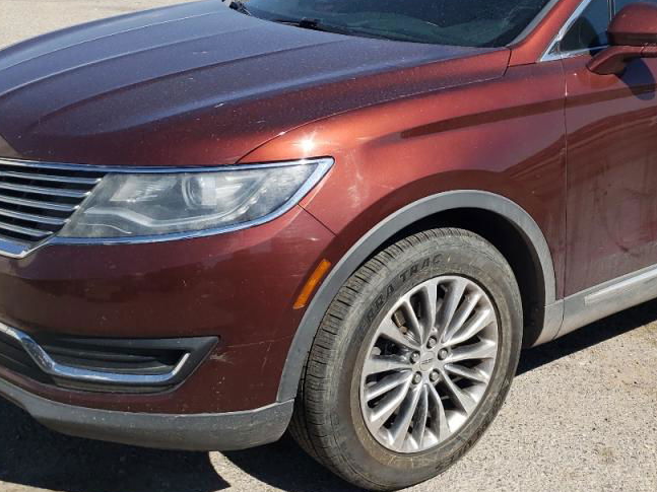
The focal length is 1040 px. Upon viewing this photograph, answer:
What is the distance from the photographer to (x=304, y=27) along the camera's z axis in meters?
3.78

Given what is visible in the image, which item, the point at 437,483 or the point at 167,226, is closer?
the point at 167,226

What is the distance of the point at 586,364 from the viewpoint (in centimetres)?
410

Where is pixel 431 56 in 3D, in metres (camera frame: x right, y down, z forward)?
(0.32, -0.60, 3.26)

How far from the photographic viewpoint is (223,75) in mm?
3195

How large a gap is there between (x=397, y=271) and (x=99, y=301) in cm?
81

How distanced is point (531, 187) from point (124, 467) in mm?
1557

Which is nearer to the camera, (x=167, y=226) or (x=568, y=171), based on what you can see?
(x=167, y=226)

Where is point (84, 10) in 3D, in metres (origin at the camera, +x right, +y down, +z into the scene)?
(-3.44, -3.36, 15.11)

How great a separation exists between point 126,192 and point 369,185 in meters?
0.64

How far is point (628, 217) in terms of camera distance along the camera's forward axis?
3.56 meters

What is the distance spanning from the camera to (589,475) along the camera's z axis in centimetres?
332

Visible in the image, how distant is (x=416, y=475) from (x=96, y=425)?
97cm

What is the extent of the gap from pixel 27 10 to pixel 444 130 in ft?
43.3

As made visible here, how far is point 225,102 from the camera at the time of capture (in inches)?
116

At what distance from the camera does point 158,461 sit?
3459 mm

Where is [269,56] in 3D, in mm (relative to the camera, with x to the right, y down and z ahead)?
(-188, -612, 3368)

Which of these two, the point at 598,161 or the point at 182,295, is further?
the point at 598,161

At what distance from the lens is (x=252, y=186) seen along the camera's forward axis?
9.06 ft

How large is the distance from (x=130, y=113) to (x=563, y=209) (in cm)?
139

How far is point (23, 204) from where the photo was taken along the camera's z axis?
2960 mm
